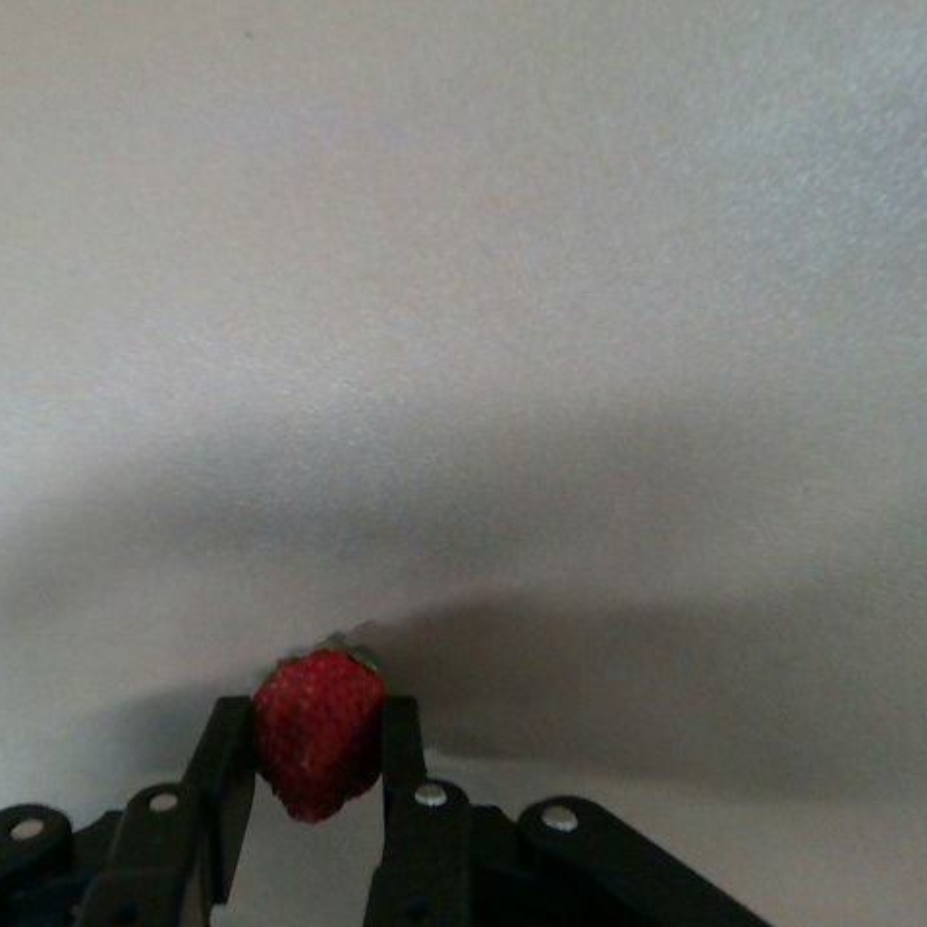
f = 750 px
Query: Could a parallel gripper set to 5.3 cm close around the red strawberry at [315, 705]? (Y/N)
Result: Y
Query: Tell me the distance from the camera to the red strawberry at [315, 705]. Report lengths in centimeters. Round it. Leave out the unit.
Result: 15
